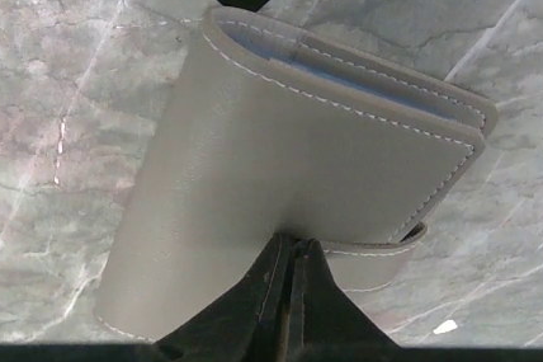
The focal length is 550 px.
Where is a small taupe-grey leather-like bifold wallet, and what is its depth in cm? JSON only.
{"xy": [316, 142], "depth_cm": 12.5}
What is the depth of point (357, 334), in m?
0.082
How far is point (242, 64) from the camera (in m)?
0.113
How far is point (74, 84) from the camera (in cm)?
12.5
